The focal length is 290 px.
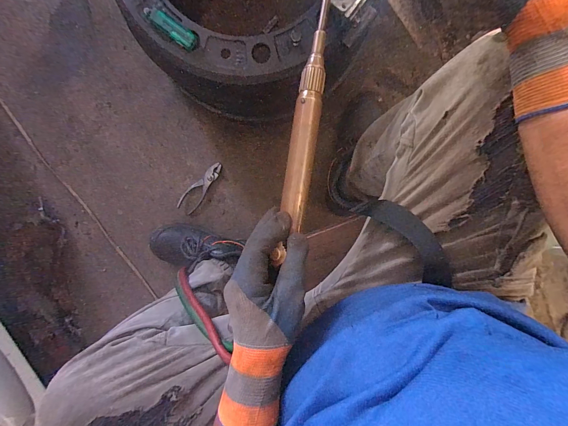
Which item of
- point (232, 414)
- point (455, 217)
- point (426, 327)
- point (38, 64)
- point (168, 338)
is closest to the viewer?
point (426, 327)

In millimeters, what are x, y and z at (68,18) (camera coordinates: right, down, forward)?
(-454, -411, 619)

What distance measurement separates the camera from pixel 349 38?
63.0cm

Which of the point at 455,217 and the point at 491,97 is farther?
the point at 455,217

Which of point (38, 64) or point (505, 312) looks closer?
point (505, 312)

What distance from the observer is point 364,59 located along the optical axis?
65.4cm

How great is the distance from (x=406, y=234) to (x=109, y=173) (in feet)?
2.247

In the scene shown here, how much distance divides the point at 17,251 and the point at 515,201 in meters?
0.866

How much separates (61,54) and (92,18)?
0.347 ft

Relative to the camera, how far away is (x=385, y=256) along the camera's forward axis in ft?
1.173

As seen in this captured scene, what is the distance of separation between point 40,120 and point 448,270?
2.806ft

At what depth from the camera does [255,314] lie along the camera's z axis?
0.862 ft

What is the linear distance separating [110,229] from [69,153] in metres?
0.200

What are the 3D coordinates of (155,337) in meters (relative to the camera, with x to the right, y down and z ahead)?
(-0.175, 0.169, 0.398)

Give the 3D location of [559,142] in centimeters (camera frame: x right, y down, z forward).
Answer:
(20.7, -5.3, 22.0)

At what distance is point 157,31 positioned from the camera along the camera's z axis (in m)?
0.413

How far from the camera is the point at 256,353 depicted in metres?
0.269

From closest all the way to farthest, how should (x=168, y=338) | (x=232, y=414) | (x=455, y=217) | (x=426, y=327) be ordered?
(x=426, y=327)
(x=232, y=414)
(x=455, y=217)
(x=168, y=338)

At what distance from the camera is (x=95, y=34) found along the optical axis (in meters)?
0.630

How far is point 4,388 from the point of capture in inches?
18.29

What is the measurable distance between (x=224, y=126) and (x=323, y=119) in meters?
0.225

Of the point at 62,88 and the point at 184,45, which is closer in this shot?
the point at 184,45

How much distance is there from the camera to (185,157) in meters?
0.694
